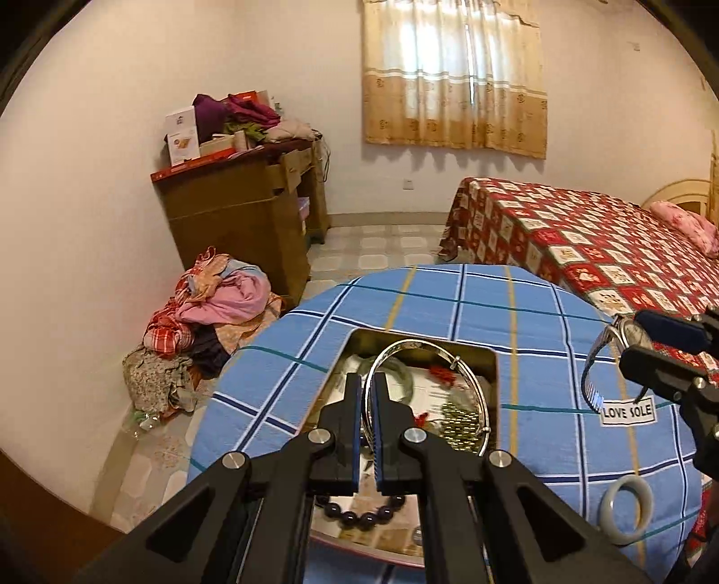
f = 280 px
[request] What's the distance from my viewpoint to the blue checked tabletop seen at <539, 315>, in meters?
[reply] 0.329 meters
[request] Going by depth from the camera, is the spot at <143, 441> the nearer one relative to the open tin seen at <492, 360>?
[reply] no
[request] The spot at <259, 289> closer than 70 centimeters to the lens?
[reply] no
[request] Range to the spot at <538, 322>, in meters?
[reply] 0.320 meters
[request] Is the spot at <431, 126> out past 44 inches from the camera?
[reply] yes
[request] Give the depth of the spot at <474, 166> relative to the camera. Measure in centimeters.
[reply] 191.1 centimeters
